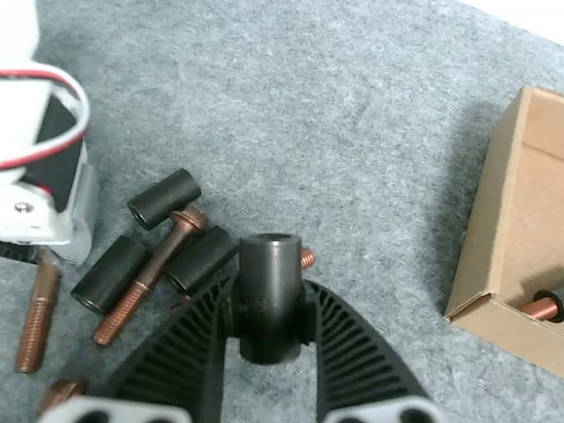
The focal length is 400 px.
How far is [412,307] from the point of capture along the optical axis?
0.648 ft

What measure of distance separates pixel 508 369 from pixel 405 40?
0.247 metres

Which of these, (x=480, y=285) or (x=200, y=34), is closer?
(x=480, y=285)

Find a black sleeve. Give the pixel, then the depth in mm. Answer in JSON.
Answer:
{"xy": [269, 281], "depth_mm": 112}

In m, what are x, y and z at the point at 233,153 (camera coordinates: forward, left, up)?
(0.232, 0.034, 0.034)

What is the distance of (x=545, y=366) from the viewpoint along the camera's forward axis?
0.188 meters

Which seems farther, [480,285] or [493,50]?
[493,50]

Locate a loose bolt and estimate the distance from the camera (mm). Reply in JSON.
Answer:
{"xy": [144, 279], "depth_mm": 179}

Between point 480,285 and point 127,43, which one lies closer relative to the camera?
point 480,285

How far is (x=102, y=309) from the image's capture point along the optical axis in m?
0.168

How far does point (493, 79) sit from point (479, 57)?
1.00 inches

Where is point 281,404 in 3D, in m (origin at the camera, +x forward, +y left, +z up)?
(0.167, 0.004, -0.081)

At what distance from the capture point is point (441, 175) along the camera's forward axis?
247 millimetres

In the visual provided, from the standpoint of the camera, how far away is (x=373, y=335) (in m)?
0.098

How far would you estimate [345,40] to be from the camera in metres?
0.305

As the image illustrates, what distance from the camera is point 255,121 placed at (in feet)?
0.815

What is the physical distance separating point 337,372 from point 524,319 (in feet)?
0.384

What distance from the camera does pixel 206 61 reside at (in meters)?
0.271

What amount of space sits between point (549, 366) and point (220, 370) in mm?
169
